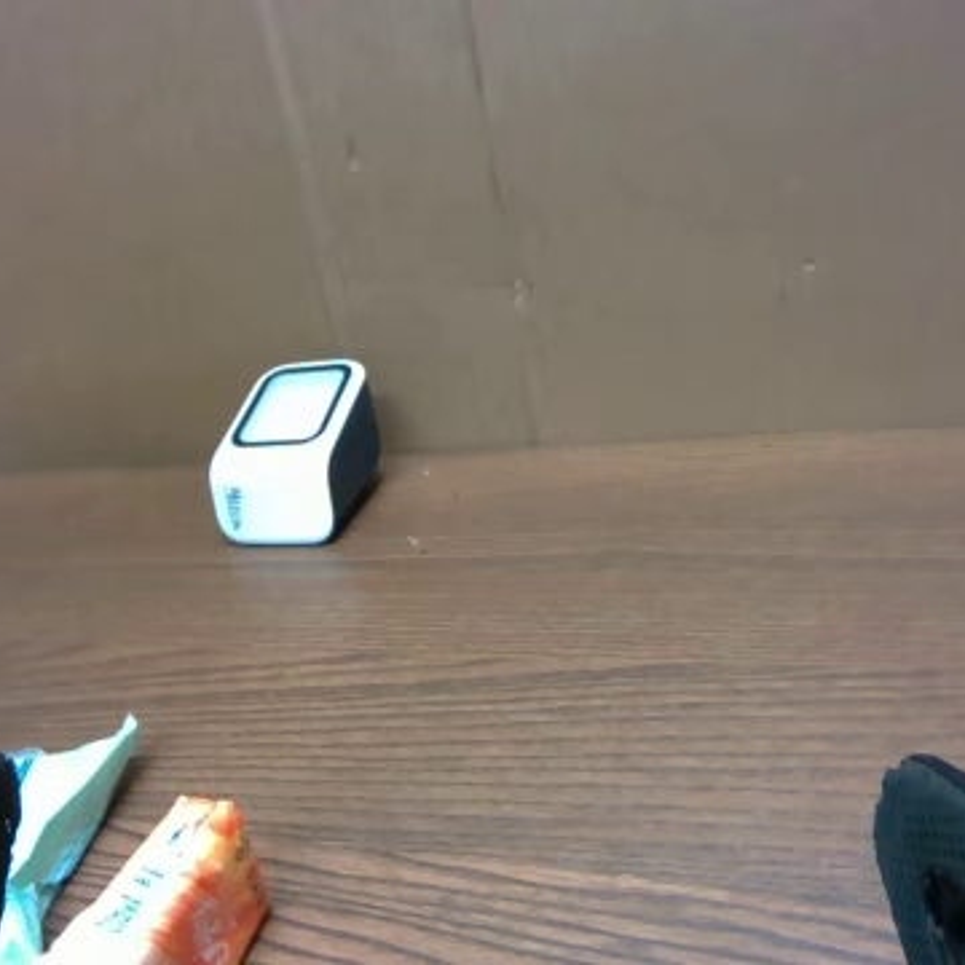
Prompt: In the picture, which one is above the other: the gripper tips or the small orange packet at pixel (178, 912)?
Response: the gripper tips

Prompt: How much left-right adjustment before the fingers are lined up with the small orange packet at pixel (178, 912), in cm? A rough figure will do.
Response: left by 9 cm

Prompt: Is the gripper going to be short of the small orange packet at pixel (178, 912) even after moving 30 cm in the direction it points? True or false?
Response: false

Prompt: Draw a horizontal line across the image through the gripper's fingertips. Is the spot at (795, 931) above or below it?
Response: below

